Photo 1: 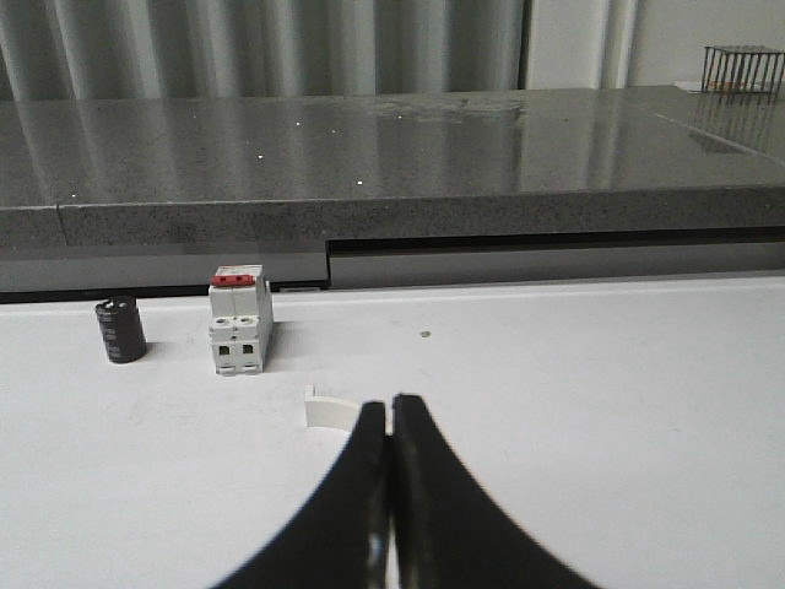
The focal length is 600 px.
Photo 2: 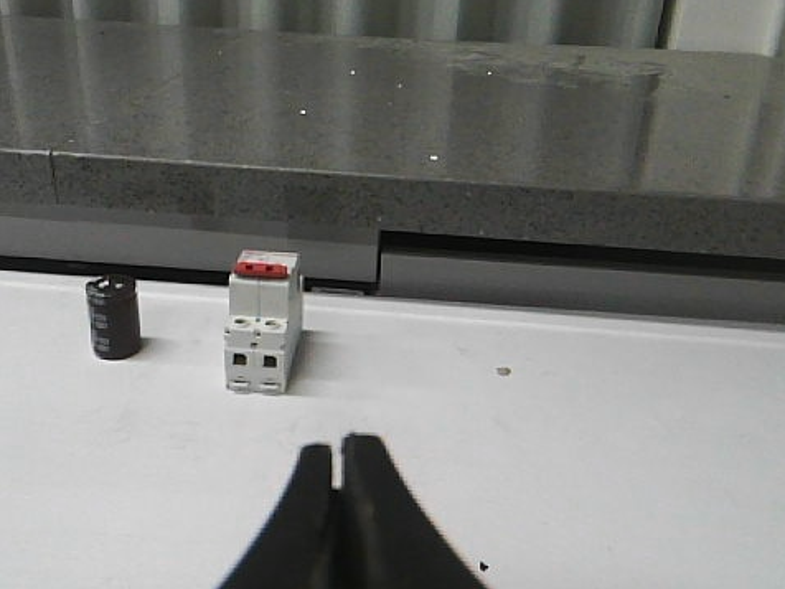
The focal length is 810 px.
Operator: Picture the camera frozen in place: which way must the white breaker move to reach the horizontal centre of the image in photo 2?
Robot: right
